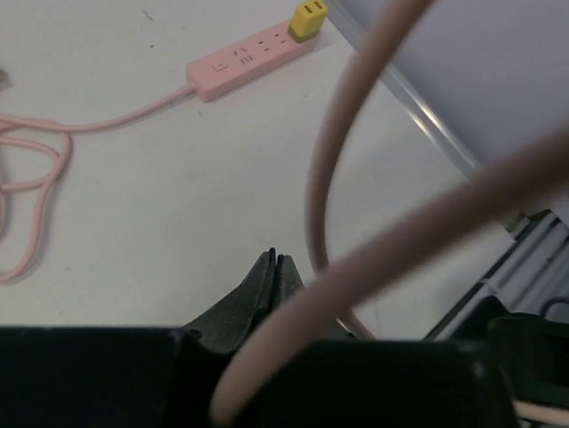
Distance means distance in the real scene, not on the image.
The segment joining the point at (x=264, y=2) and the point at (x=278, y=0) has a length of 1.0 in.
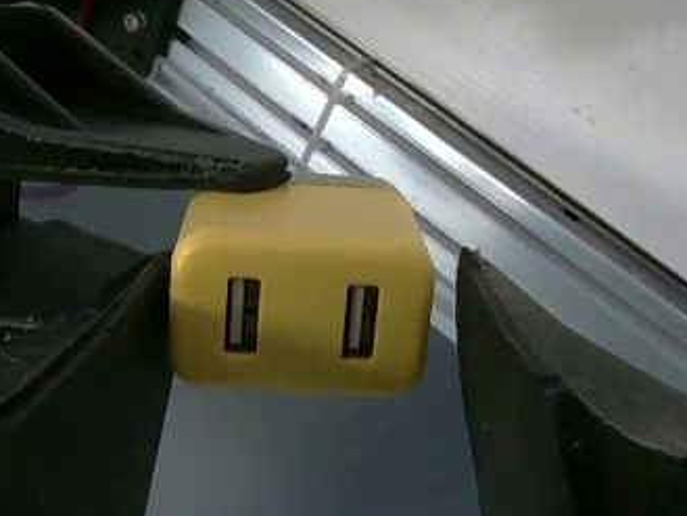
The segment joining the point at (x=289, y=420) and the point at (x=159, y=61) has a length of 9.0 in.
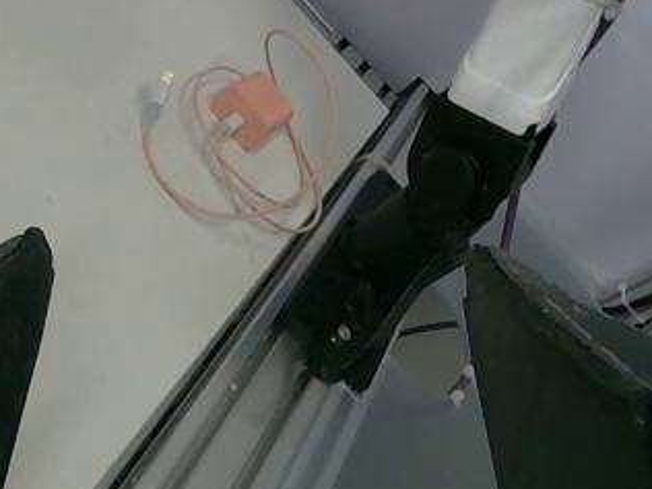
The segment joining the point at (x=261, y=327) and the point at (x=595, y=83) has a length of 17.1 in.
